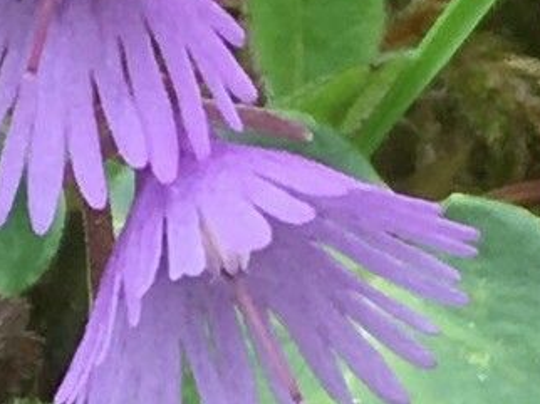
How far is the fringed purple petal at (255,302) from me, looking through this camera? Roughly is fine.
5in

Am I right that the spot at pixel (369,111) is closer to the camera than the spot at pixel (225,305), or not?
no

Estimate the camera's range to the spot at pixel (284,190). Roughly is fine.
5in

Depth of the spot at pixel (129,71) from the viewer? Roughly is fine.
5in

